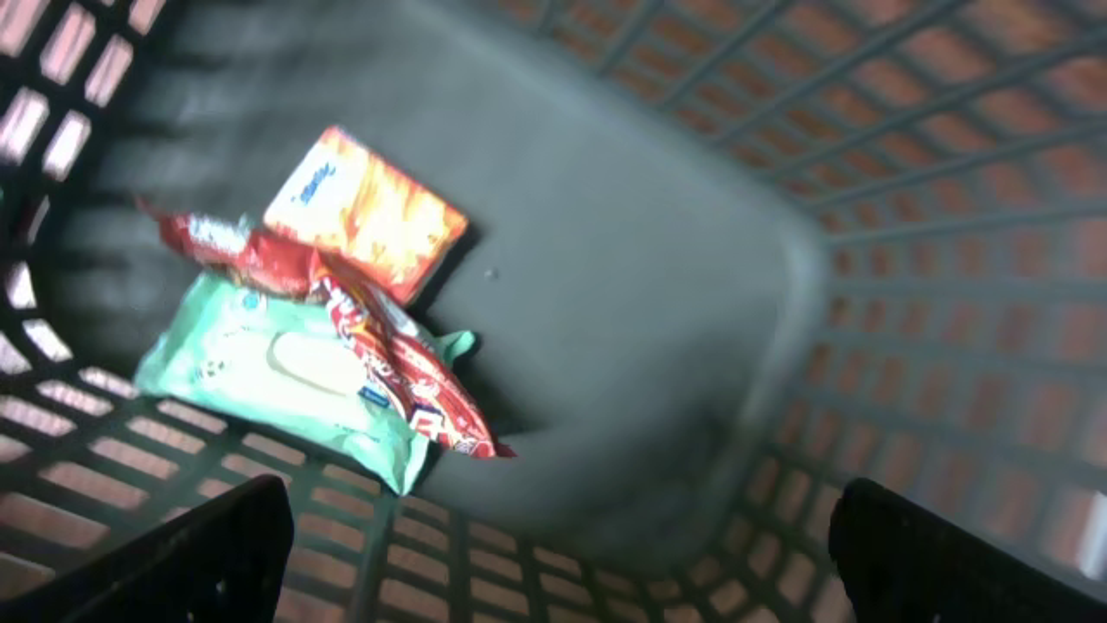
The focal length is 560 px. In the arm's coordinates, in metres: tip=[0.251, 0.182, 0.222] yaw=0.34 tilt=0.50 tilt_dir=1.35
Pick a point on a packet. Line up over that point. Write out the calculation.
Packet: pixel (351, 206)
Spot straight below the gripper: (457, 381)
Error right in the picture ~ -0.043 m
Error up in the picture ~ 0.074 m
Picture right, in the arm's axes = (cos(yaw), sin(yaw)) = (cos(0.34), sin(0.34)) = (0.943, 0.333)
Picture up, in the arm's axes = (-sin(yaw), cos(yaw)) = (-0.333, 0.943)
Move = error right * picture right + error up * picture up = -0.043 * (0.943, 0.333) + 0.074 * (-0.333, 0.943) = (-0.065, 0.055) m
Goal = tip + move = (0.251, 0.182) + (-0.065, 0.055) = (0.186, 0.237) m
Length of the move = sqrt((-0.065)**2 + 0.055**2) = 0.085 m
Lined up to begin with (within 0.02 m)? 0.085 >= 0.02, so no
